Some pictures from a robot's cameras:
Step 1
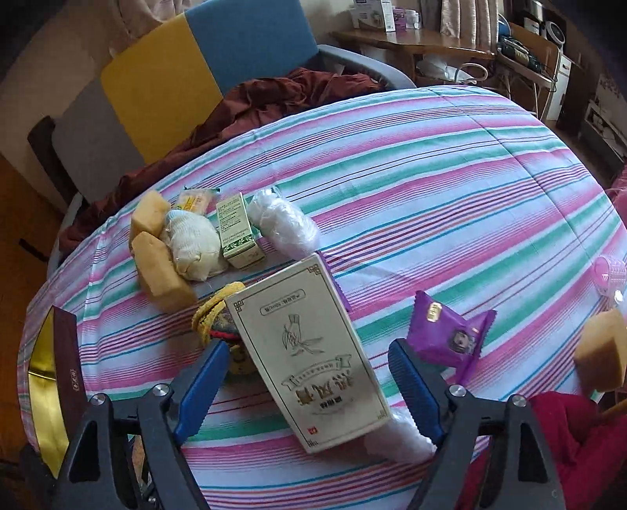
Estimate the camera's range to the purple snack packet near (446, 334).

13.7 centimetres, roughly.

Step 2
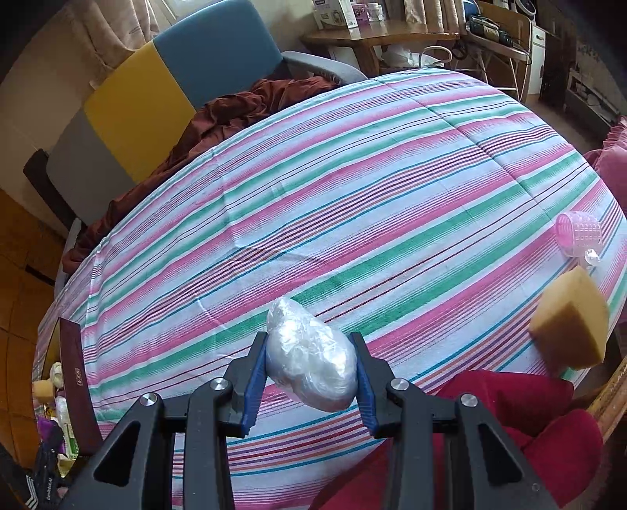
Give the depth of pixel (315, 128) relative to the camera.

The depth is 32.2 centimetres.

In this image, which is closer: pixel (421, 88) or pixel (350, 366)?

Pixel (350, 366) sits closer.

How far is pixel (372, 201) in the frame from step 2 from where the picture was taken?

Somewhere near 23.6 centimetres.

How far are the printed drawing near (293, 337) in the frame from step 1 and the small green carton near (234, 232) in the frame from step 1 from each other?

Looks like 13.7 centimetres.

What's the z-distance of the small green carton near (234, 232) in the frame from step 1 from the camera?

It's about 21.5 centimetres away.

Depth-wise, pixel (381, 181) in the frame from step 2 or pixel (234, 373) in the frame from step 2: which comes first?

Should be pixel (234, 373) in the frame from step 2.

